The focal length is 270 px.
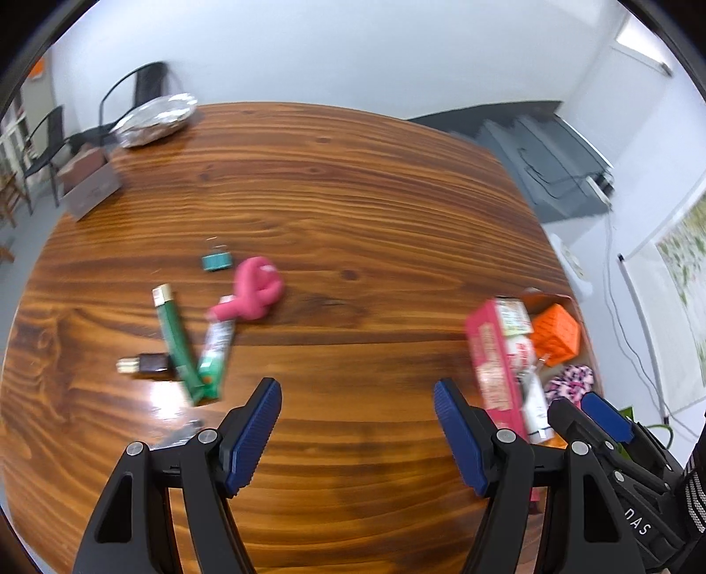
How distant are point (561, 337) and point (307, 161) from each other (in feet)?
1.453

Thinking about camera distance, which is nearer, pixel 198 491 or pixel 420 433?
pixel 198 491

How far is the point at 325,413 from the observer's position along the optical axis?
0.226 m

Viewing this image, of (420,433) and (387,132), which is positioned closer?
(420,433)

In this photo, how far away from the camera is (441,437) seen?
0.236 meters

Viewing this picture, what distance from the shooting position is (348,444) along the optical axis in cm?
21.7

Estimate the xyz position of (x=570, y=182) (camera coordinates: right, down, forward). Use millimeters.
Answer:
(1074, -649, 945)

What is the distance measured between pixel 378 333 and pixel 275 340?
0.334 ft

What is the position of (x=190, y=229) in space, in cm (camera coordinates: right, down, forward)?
(-20.8, -10.0, 28.2)

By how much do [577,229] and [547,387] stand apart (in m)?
1.309

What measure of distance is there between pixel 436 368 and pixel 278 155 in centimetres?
39.5

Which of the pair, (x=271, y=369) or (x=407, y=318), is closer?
(x=271, y=369)

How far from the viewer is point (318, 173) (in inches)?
14.77

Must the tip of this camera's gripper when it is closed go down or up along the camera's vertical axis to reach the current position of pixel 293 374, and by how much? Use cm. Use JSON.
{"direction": "down", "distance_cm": 2.2}

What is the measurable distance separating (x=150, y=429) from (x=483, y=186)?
661 mm

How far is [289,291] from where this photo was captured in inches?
10.75

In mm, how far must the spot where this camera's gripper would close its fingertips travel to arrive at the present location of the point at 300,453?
123

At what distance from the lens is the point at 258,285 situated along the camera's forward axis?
240 millimetres

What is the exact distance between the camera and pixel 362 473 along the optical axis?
207 mm

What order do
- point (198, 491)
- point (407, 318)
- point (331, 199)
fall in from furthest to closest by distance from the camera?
point (331, 199) > point (407, 318) > point (198, 491)

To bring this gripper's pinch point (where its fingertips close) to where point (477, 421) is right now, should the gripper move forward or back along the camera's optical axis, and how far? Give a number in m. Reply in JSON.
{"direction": "back", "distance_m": 0.048}

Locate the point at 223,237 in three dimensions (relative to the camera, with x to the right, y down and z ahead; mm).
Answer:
(-159, -87, 287)

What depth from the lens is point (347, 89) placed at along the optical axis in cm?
130.0

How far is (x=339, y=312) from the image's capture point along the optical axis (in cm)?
27.5

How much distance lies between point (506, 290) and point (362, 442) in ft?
0.943

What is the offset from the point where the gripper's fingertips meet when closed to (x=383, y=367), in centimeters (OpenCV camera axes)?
(2.5, 2.0, 12.8)

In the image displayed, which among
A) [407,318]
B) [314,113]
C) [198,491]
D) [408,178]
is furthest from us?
[314,113]
